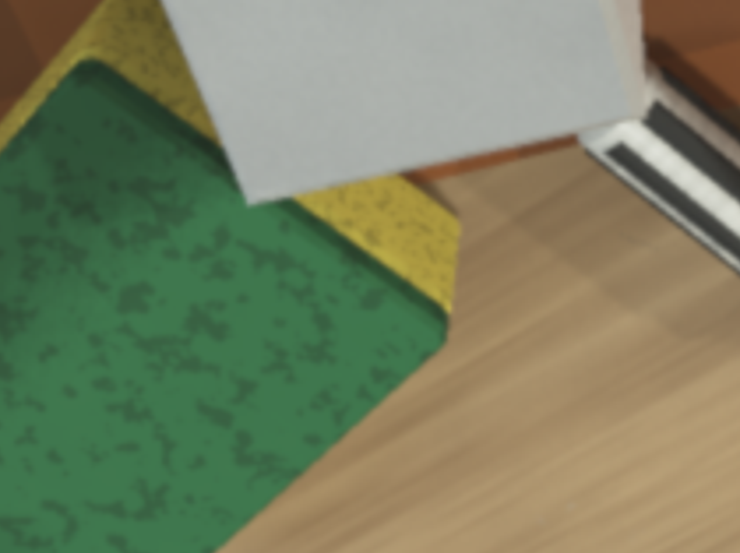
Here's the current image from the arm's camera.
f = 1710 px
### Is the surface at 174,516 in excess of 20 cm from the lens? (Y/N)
Y

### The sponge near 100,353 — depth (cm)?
Roughly 23.7 cm from the viewpoint.

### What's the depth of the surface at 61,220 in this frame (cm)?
Approximately 22.5 cm.

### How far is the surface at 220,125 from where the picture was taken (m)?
Depth: 0.193 m.

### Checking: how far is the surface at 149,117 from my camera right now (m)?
About 0.215 m from the camera.

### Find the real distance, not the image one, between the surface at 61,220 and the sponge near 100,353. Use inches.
Roughly 0.9 in in a straight line.

